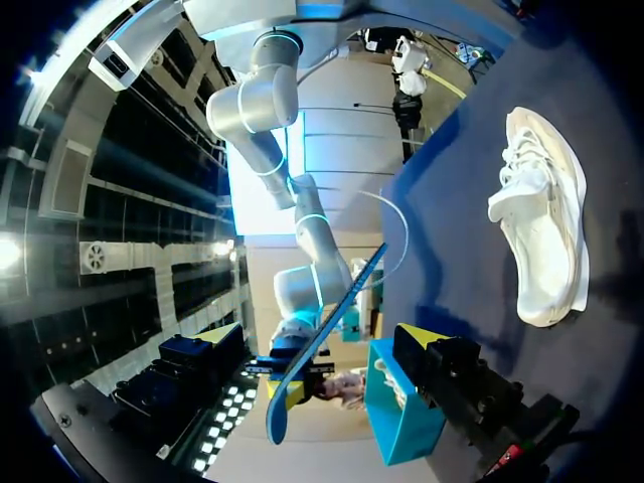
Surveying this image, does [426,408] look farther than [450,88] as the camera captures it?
No

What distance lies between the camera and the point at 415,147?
6.334 ft

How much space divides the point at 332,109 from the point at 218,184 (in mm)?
3798

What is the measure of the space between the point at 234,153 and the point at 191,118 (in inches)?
139.10

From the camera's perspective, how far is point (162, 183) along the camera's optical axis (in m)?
3.04

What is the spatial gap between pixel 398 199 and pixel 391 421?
0.85 metres

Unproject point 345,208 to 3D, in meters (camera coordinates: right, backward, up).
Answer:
(0.276, -2.256, 0.405)

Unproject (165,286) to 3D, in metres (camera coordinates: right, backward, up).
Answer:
(-2.906, -3.191, -0.749)

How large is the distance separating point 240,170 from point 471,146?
5.377ft

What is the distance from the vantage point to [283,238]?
2305 mm

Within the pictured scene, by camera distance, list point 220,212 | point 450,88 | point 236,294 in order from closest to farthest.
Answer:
point 450,88 < point 220,212 < point 236,294

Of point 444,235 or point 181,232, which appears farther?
point 181,232

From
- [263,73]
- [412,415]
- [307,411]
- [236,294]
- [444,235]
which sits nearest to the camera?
[263,73]

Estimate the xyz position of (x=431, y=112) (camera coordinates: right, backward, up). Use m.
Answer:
(1.079, -1.556, 1.304)

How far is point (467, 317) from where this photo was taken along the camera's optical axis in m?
0.37

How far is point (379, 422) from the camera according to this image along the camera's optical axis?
54.0 cm

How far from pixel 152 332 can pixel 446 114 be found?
5.07 meters

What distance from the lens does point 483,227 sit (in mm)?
330

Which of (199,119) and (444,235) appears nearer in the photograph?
(444,235)

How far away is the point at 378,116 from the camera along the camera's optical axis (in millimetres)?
2055

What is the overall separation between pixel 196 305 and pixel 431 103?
529.3 centimetres

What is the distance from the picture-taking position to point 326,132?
6.902 ft

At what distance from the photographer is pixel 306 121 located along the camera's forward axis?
208.1cm
